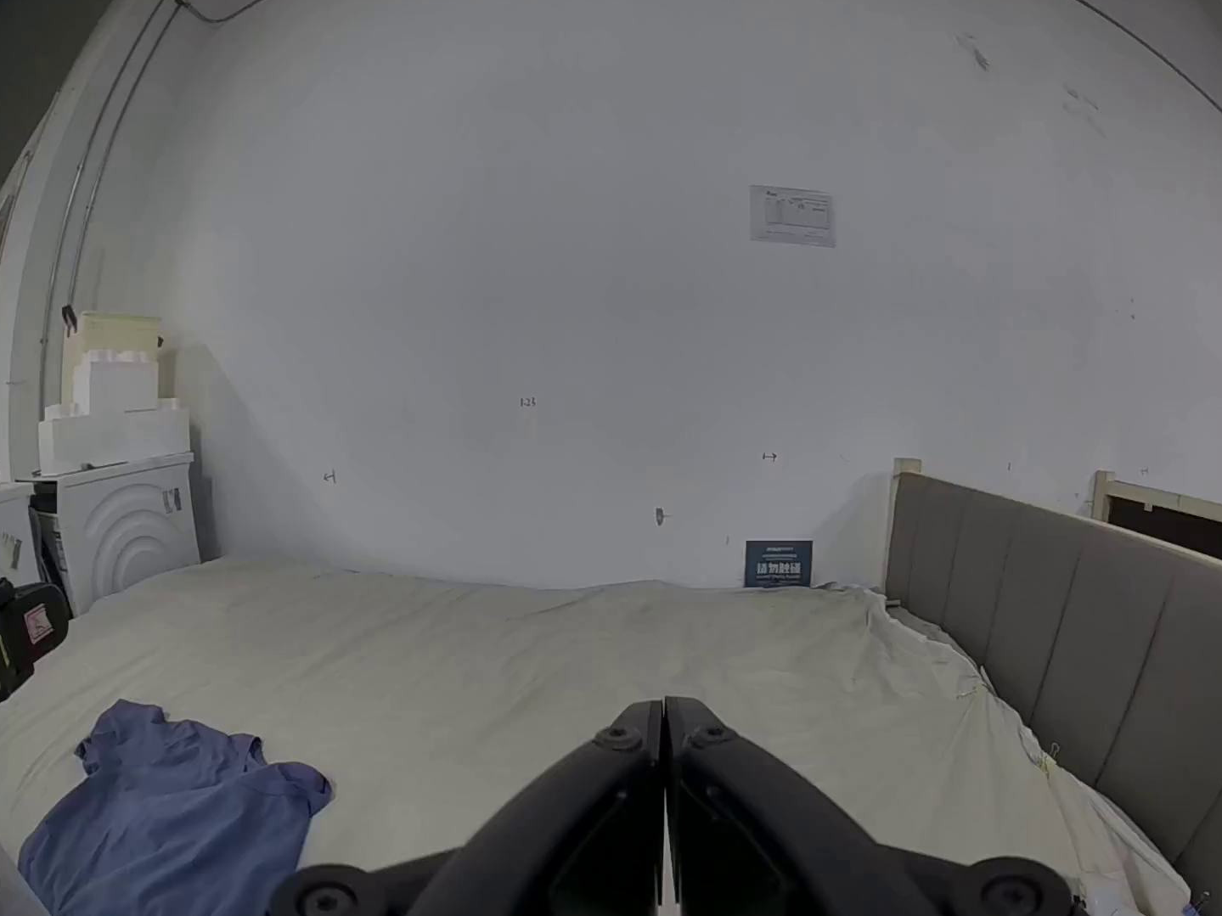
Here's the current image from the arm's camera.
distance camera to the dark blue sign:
123.3 cm.
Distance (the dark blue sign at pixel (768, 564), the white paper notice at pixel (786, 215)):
91.8 cm.
